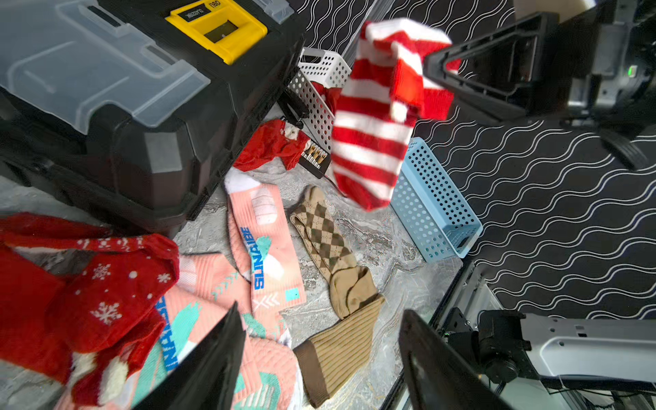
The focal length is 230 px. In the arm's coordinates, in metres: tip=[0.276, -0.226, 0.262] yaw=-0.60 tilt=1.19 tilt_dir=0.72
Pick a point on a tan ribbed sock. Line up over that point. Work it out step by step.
Tan ribbed sock: pixel (336, 352)
Spot straight below the gripper: (264, 342)
Error right in the picture ≈ 0.168 m
Error up in the picture ≈ 0.012 m (as if seen from straight overhead; perspective puts the point's pixel below the landing spot)
Picture right, in the arm's axes = (cos(yaw), sin(yaw)) = (cos(-0.60), sin(-0.60)) = (0.825, -0.565)
Picture up, in the arm's axes = (-sin(yaw), cos(yaw)) = (0.565, 0.825)
Move = error right × picture right + error up × picture up = 0.168 × (0.825, -0.565) + 0.012 × (0.565, 0.825) = (0.145, -0.085) m
Goal = tip + move = (0.276, -0.226) + (0.145, -0.085) = (0.421, -0.311) m
Length of the move = √(0.145² + (-0.085)²) = 0.168 m
Lined up to begin with (within 0.02 m)? 0.168 ≥ 0.02, so no
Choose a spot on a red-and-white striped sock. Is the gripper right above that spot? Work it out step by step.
Red-and-white striped sock: pixel (388, 96)
Spot straight below the gripper: (264, 342)
Error right in the picture ≈ 0.040 m
Error up in the picture ≈ 0.149 m
Picture right, in the arm's axes = (cos(yaw), sin(yaw)) = (cos(-0.60), sin(-0.60)) = (0.825, -0.565)
Picture up, in the arm's axes = (-sin(yaw), cos(yaw)) = (0.565, 0.825)
Move = error right × picture right + error up × picture up = 0.040 × (0.825, -0.565) + 0.149 × (0.565, 0.825) = (0.117, 0.100) m
Goal = tip + move = (0.276, -0.226) + (0.117, 0.100) = (0.393, -0.126) m
Length of the move = √(0.117² + 0.100²) = 0.154 m
Lined up (within 0.02 m)? 0.154 ≥ 0.02, so no
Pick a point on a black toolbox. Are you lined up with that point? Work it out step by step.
Black toolbox: pixel (142, 175)
Spot straight below the gripper: (264, 342)
Error right in the picture ≈ -0.105 m
Error up in the picture ≈ 0.098 m
Picture right, in the arm's axes = (cos(yaw), sin(yaw)) = (cos(-0.60), sin(-0.60)) = (0.825, -0.565)
Picture up, in the arm's axes = (-sin(yaw), cos(yaw)) = (0.565, 0.825)
Move = error right × picture right + error up × picture up = -0.105 × (0.825, -0.565) + 0.098 × (0.565, 0.825) = (-0.031, 0.140) m
Goal = tip + move = (0.276, -0.226) + (-0.031, 0.140) = (0.245, -0.086) m
Length of the move = √((-0.031)² + 0.140²) = 0.143 m
Lined up (within 0.02 m)? 0.143 ≥ 0.02, so no
